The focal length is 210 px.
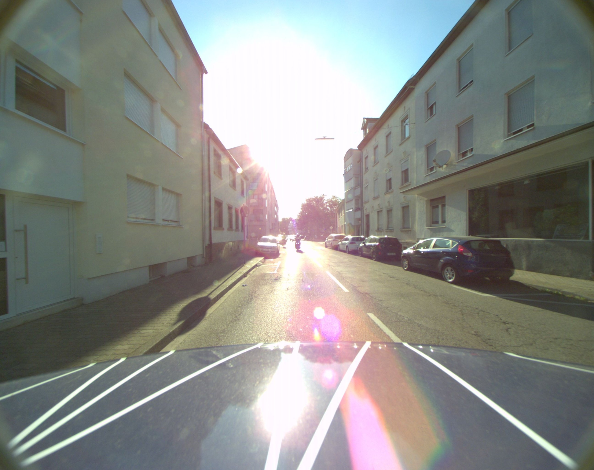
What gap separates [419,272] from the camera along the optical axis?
311 inches

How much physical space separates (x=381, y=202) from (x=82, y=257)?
63.7ft

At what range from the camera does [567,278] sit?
632cm

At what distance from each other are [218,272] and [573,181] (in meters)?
13.0

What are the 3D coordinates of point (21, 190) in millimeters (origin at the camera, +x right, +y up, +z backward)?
(-4530, 772, -3416)

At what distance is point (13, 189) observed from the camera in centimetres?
332

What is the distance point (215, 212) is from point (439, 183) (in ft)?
42.2

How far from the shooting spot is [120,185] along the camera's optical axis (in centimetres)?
533

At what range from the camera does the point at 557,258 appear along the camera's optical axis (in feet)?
21.5

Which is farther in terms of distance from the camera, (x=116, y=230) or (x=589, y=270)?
(x=589, y=270)

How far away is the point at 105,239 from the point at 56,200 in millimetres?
1232

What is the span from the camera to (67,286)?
430cm

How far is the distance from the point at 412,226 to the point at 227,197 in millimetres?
12788

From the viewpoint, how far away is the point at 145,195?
6.46 meters

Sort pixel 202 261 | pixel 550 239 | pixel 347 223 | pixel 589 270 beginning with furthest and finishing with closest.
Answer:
pixel 347 223
pixel 202 261
pixel 550 239
pixel 589 270

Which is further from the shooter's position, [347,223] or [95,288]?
[347,223]

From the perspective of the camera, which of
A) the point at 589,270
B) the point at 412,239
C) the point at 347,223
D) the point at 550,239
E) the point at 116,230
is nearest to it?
the point at 116,230

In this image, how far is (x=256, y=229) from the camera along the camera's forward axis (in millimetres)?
37305

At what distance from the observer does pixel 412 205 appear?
14.3 m

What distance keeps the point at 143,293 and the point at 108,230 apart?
194 centimetres

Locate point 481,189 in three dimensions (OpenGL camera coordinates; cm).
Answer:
(797, 207, -905)

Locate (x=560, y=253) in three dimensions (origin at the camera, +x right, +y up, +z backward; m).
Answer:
(8.15, -0.49, -6.49)
